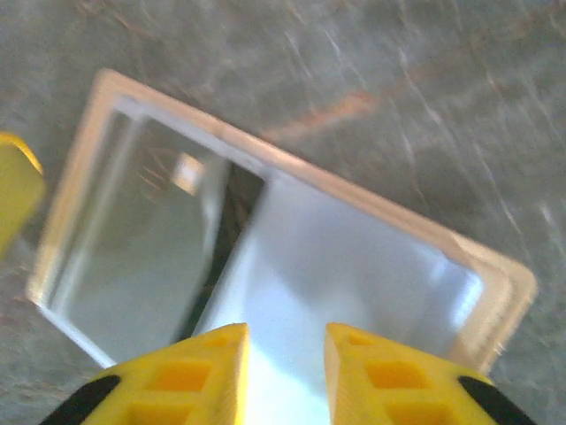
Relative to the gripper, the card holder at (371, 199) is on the right.
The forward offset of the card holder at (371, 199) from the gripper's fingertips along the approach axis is 2 centimeters.
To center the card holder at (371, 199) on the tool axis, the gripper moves 2 centimeters right and 3 centimeters up.
